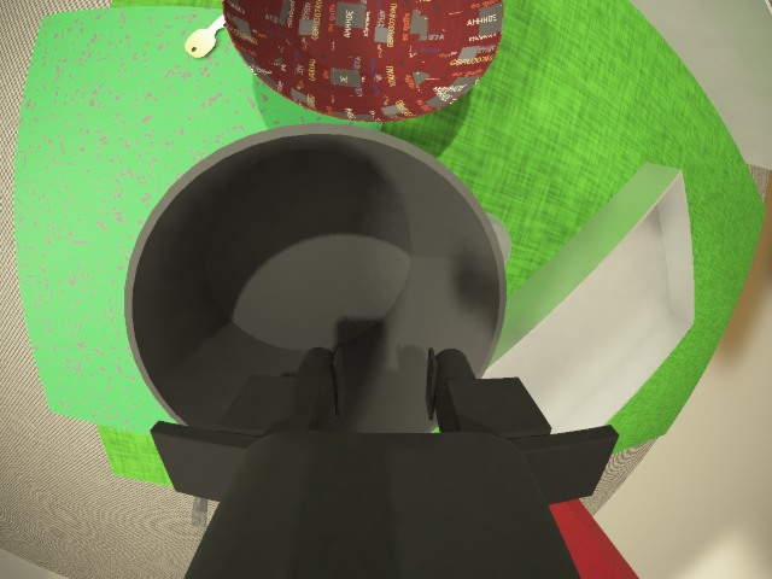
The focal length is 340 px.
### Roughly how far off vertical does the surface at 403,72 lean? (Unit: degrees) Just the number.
42

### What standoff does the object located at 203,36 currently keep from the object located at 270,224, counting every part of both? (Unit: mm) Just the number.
88

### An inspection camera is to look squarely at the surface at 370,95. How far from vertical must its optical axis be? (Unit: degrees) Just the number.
52

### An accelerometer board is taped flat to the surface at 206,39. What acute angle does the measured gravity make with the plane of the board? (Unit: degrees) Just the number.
89

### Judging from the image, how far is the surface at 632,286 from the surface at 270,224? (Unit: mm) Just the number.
443

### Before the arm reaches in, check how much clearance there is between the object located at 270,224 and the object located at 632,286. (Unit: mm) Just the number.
74

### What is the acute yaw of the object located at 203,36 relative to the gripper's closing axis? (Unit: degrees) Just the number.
44

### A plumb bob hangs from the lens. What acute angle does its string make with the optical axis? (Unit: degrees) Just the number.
28

